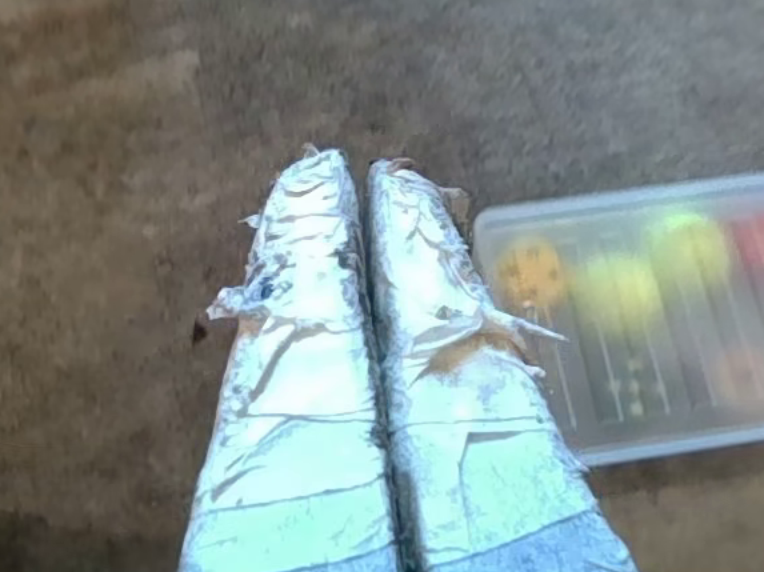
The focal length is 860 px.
<question>Is it true that the yellow-green tennis ball is anywhere but the right half of the image?</question>
<answer>no</answer>
<question>To find the translucent plastic box seen at (x=698, y=280) in a copy of this photo rotated 180 degrees, should you look on the left or right?</question>
<answer>left</answer>
<question>If you stood beside the camera facing the same way as the lens, which side is the translucent plastic box seen at (x=698, y=280) on, right or left?</question>
<answer>right</answer>
